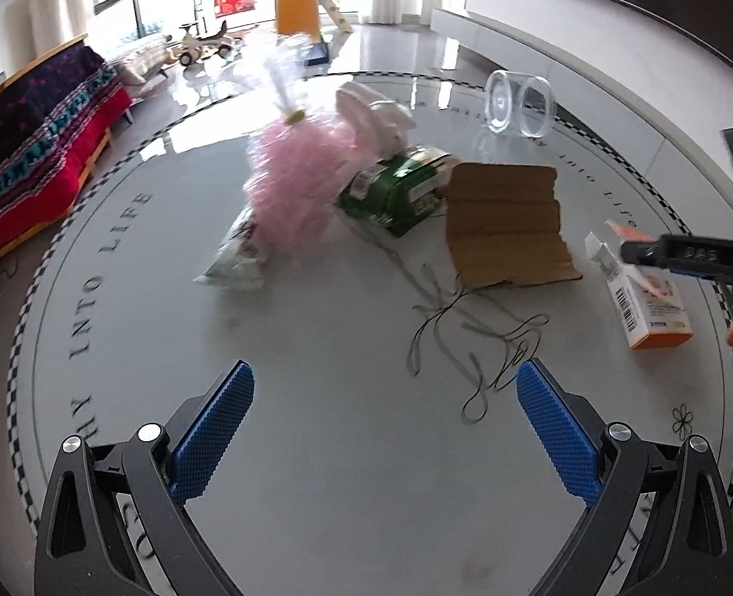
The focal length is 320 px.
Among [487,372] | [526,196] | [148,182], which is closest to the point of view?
[487,372]

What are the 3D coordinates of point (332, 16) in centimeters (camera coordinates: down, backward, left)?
(-249.1, -206.2, 36.2)

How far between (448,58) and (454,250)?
7.974ft

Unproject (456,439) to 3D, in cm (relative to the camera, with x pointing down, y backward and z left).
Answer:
(7.4, -15.3, -4.6)

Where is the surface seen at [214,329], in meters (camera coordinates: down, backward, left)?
(0.020, -0.187, 0.095)

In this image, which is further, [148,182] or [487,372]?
[148,182]

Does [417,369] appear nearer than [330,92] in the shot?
Yes

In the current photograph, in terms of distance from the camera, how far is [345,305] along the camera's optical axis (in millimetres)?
197

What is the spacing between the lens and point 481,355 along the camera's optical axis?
17.9 cm

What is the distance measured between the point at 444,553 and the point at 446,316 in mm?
137

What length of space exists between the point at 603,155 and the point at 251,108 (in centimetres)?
49.0

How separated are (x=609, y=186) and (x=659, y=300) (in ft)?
0.623

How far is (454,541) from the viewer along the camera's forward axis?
12.2 cm

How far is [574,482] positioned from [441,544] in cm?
9.8

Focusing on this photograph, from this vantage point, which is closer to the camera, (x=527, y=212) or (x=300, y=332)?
(x=300, y=332)

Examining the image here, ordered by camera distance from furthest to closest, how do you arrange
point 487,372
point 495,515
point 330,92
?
point 330,92 → point 487,372 → point 495,515

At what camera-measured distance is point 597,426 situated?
0.212ft

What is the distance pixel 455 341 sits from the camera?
0.604 feet

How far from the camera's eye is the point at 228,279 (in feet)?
0.631

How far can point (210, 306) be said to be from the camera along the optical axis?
195mm

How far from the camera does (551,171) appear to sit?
0.642 ft

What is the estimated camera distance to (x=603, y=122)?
859mm

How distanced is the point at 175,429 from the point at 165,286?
169mm
